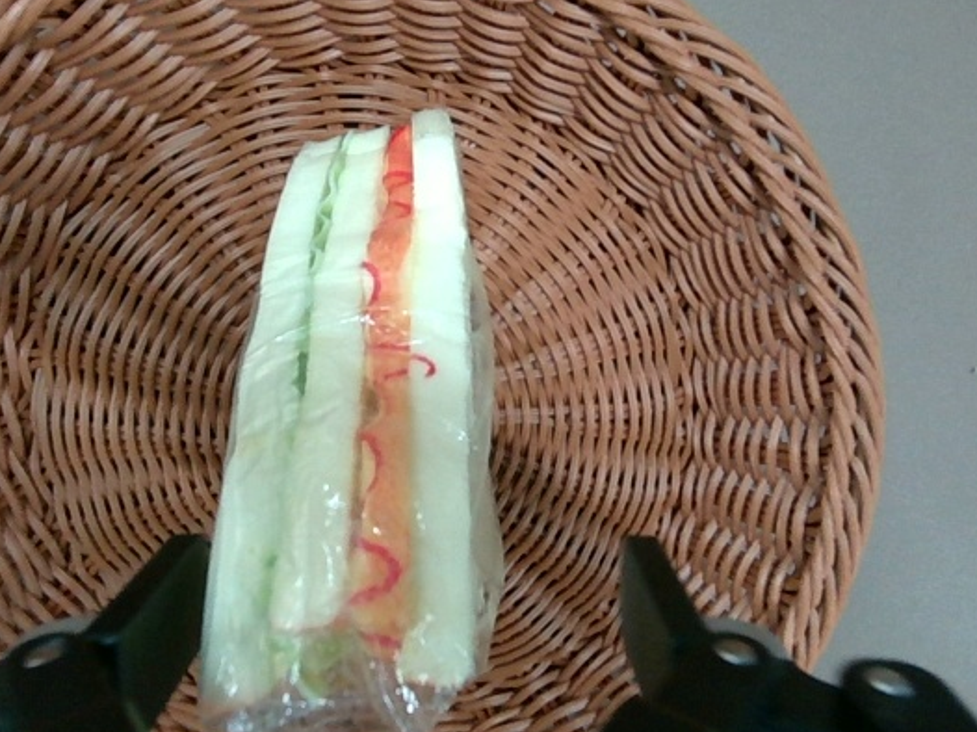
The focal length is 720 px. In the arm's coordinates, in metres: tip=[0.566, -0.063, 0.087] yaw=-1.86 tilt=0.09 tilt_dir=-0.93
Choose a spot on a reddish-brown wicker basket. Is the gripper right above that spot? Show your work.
Reddish-brown wicker basket: at (693, 235)
Spot straight below the gripper: (421, 548)
Gap right in the image: about 0.085 m
Gap up in the image: about 0.071 m
Image right, in the arm's axes = (cos(yaw), sin(yaw)) = (cos(-1.86), sin(-1.86)) = (-0.285, -0.958)
Image up, in the arm's axes = (-sin(yaw), cos(yaw)) = (0.958, -0.285)
Move = gap right * image right + gap up * image up = 0.085 * (-0.285, -0.958) + 0.071 * (0.958, -0.285) = (0.044, -0.102) m
Target = tip + move = (0.566, -0.063) + (0.044, -0.102) = (0.610, -0.165) m
Distance to move = sqrt(0.044^2 + (-0.102)^2) = 0.111 m
Lined up (within 0.02 m)? 0.111 >= 0.02, so no
